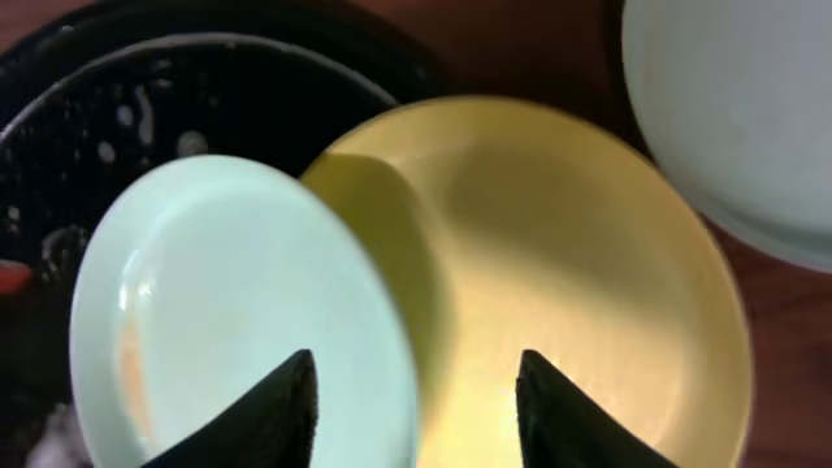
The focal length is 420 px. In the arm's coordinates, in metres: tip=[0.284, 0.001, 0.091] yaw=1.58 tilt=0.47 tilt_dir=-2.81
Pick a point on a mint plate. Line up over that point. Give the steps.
Mint plate: pixel (235, 312)
Going straight down, the gripper lands at: (447, 314)
Gap right in the image ≈ -0.098 m
Gap up in the image ≈ -0.002 m
Image right, in the arm's axes = (cos(yaw), sin(yaw)) = (cos(1.58), sin(1.58)) = (-0.009, 1.000)
Image up, in the arm's axes = (-sin(yaw), cos(yaw)) = (-1.000, -0.009)
Move = gap right × image right + gap up × image up = -0.098 × (-0.009, 1.000) + (-0.002) × (-1.000, -0.009) = (0.003, -0.098) m
Goal = tip + move = (0.284, 0.001) + (0.003, -0.098) = (0.287, -0.097) m
Length of the move = √(0.003² + (-0.098)²) = 0.098 m
Lined up before moving (within 0.02 m)? 0.098 ≥ 0.02, so no
